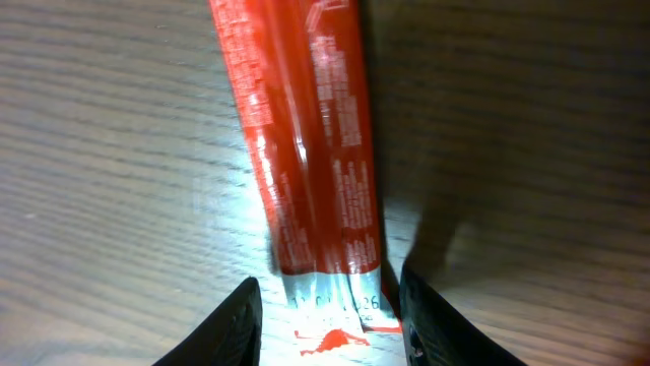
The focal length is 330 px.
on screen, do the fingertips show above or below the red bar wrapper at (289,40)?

below

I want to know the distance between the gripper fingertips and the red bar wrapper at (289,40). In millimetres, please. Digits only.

70

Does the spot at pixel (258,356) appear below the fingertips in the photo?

yes

